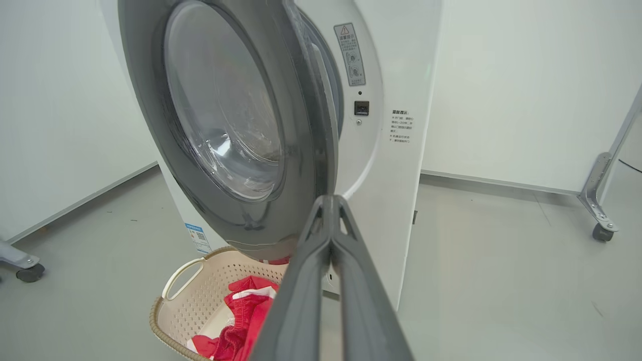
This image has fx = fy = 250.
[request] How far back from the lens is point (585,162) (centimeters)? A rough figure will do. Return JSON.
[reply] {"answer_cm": 75}
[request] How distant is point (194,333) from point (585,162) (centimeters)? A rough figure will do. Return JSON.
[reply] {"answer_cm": 119}
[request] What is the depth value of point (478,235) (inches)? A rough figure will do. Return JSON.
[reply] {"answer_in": 30}
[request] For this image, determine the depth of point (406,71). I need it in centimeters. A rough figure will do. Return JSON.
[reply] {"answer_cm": 30}
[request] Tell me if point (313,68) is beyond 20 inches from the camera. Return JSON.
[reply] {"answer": false}
